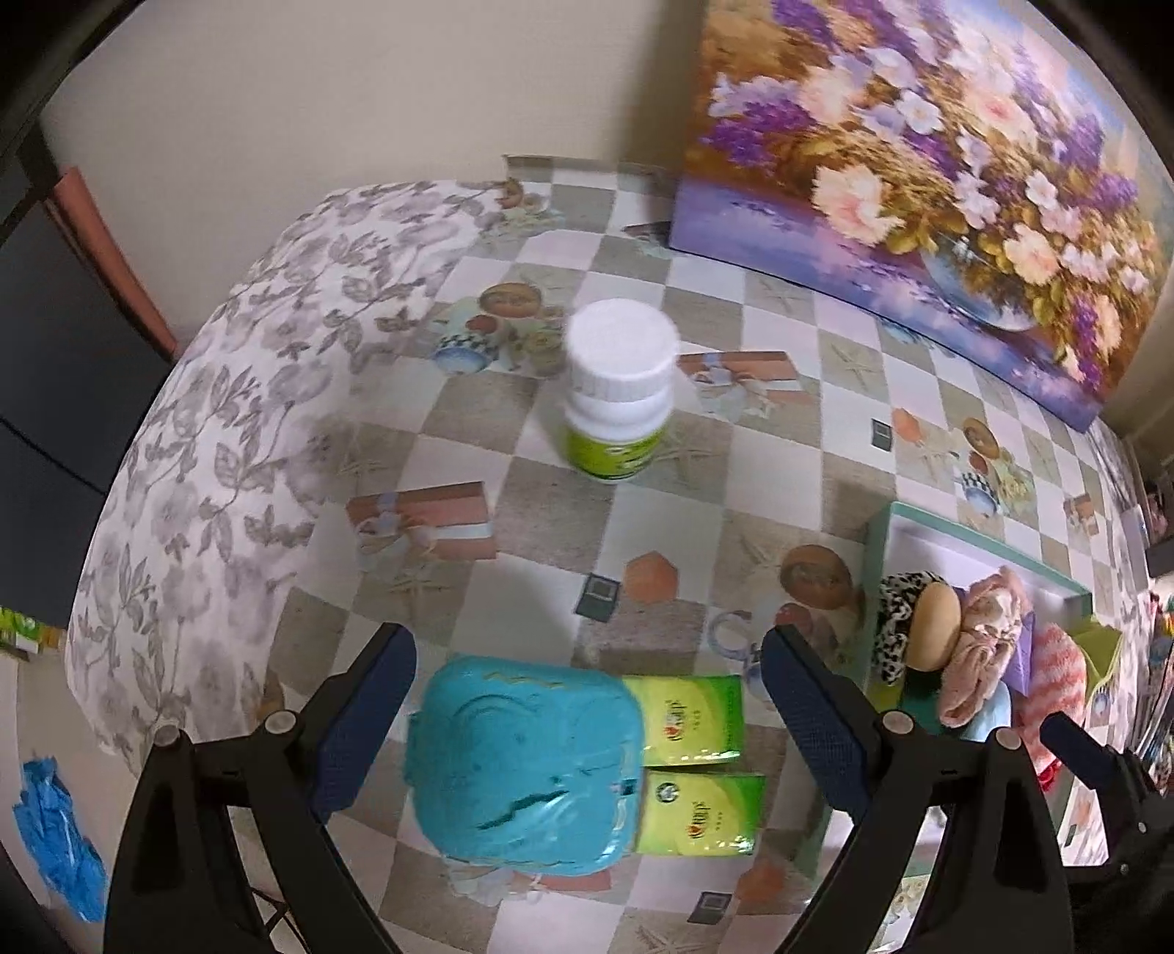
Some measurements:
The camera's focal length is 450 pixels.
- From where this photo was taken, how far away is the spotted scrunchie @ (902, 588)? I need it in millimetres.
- Roughly 194 mm.
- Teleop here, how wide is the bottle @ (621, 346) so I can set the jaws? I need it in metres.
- Close to 0.048 m.
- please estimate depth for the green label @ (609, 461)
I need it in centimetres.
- Estimated at 23.3 cm.
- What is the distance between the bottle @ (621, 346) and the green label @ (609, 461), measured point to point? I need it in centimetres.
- It's about 6.8 cm.
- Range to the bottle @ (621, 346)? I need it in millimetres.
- That's 182 mm.
